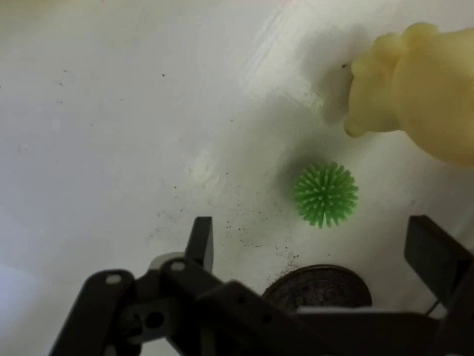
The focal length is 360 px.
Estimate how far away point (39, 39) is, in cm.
17.9
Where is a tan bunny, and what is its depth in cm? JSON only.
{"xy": [458, 93], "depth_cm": 13.1}
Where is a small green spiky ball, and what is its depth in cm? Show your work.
Pixel: (325, 194)
Edges: (293, 198), (357, 190)
Size in the image = √((357 − 293)² + (198 − 190)²) = 64 px
Physical size ≈ 3.8 cm
Depth = focal length × physical size / size in the image = 360 × 3.8 / 64 = 21.4 cm
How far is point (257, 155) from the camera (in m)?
0.223
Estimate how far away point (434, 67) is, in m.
0.137
